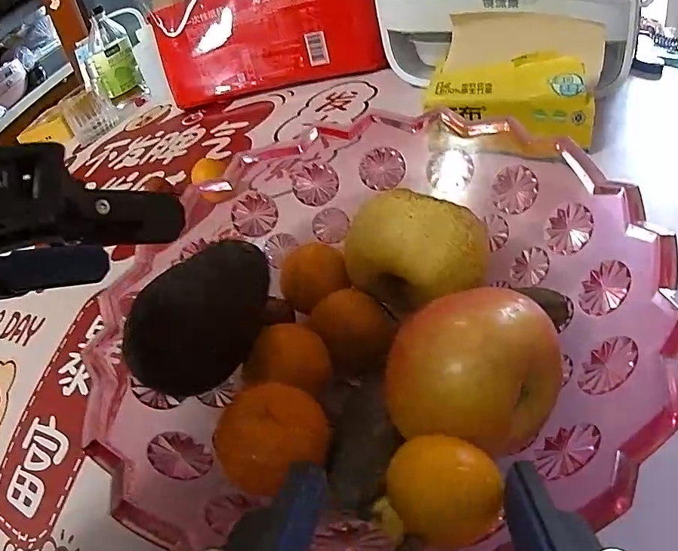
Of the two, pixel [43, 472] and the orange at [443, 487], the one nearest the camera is the orange at [443, 487].
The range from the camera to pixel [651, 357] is 13.9 centimetres.
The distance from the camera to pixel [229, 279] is 20.1 centimetres.
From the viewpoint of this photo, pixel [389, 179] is 28.5 centimetres away.
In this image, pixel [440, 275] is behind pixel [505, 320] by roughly 6.0 centimetres.
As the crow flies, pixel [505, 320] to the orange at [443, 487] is 5.8 centimetres.
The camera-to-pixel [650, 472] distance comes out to 15.9 centimetres.
